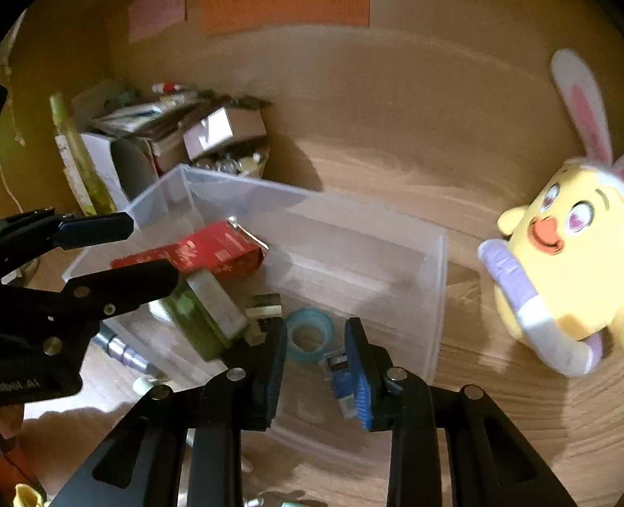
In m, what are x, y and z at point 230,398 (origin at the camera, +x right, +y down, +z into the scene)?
(-0.025, 0.044, 0.066)

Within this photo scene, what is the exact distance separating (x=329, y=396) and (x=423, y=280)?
0.372 feet

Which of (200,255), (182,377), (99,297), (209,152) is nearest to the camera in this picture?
(99,297)

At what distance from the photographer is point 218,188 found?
0.761 feet

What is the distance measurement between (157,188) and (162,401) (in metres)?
0.212

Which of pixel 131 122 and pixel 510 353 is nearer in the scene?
pixel 510 353

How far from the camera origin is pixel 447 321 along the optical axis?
20.3 centimetres

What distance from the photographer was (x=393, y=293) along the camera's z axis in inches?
8.77

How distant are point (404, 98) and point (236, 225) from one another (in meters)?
0.219

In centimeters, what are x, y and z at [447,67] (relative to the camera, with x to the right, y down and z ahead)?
(12.7, -17.6, 16.8)

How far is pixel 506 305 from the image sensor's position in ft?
0.542

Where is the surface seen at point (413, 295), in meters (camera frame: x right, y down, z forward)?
(0.091, 0.037, 0.215)

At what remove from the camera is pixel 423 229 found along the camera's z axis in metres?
0.175

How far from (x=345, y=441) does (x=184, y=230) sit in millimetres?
253

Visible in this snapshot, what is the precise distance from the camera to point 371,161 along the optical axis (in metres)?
0.276

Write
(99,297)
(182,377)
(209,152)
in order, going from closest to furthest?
(99,297)
(182,377)
(209,152)

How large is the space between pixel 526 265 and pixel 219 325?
225 mm

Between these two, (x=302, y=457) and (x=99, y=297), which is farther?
(x=302, y=457)

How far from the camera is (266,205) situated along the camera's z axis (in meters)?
0.223

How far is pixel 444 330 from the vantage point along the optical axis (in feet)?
0.647

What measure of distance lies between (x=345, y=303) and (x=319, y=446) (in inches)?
4.75

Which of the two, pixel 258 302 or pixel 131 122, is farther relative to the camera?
pixel 131 122

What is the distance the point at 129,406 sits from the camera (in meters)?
0.141
